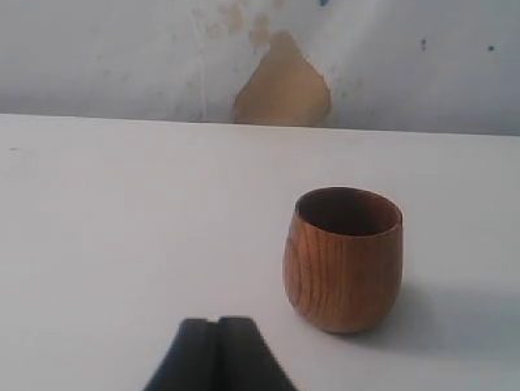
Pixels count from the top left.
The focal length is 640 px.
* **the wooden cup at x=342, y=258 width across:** 7.2 cm
